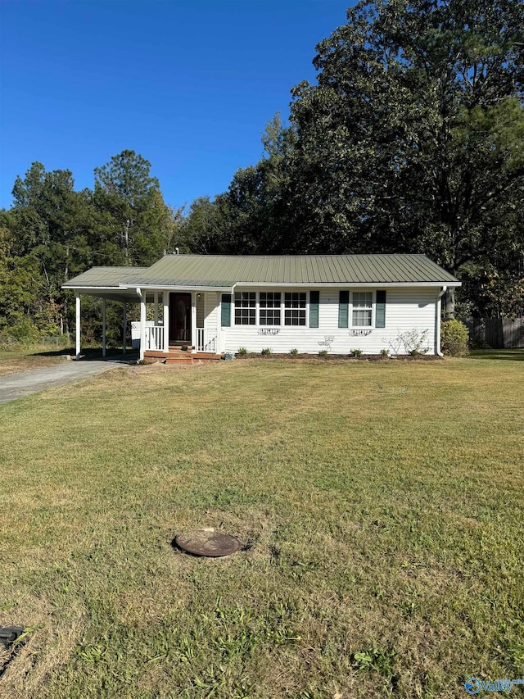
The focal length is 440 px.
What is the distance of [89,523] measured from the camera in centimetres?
326

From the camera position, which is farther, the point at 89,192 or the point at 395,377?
the point at 89,192

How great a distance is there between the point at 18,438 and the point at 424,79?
22.6 m

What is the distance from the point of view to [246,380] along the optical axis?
35.3 ft

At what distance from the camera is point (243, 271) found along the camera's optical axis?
57.1ft

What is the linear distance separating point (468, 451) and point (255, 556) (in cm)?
306

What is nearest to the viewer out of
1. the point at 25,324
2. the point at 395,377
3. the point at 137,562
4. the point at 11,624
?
the point at 11,624

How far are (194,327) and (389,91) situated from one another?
1419 cm

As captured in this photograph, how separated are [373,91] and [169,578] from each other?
2262 cm

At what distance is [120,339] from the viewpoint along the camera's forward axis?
92.4 ft

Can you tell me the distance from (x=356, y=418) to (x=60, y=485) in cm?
415

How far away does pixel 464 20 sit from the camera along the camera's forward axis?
1988 centimetres

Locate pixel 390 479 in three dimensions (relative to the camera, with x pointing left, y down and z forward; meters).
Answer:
(-1.18, 1.19, 4.01)

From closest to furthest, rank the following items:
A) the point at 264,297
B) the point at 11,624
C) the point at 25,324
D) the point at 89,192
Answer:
the point at 11,624 < the point at 264,297 < the point at 25,324 < the point at 89,192

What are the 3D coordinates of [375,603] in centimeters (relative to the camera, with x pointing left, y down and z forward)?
(-60, 135, 234)

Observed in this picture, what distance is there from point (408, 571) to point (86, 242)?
33.6 m

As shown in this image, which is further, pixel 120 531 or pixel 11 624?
pixel 120 531

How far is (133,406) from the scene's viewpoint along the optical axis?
7574 mm

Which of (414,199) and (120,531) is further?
(414,199)

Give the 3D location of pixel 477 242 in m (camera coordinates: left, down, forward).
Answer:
(-10.48, -5.17, 21.31)

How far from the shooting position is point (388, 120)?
19266 millimetres

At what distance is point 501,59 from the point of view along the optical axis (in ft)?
64.8

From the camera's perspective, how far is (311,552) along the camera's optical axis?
2.83m
